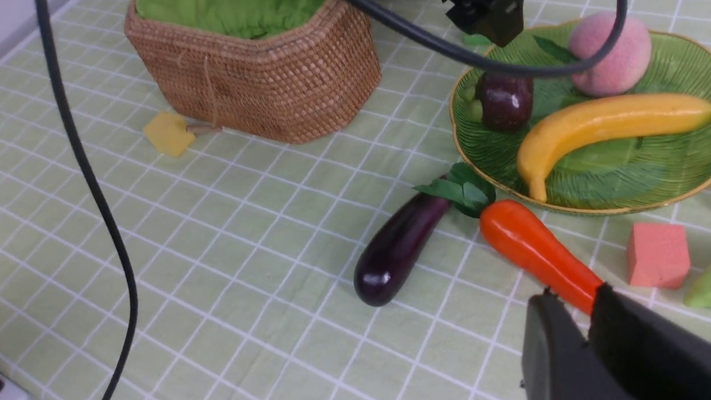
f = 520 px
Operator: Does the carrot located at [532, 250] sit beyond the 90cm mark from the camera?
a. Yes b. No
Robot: b
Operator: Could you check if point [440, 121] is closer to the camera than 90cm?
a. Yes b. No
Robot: a
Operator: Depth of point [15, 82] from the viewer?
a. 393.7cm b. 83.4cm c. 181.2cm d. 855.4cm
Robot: b
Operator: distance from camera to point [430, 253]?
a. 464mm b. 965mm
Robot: a
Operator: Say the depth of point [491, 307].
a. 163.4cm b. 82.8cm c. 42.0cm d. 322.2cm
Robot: c
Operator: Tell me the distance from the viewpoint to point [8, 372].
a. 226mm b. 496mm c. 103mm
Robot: b
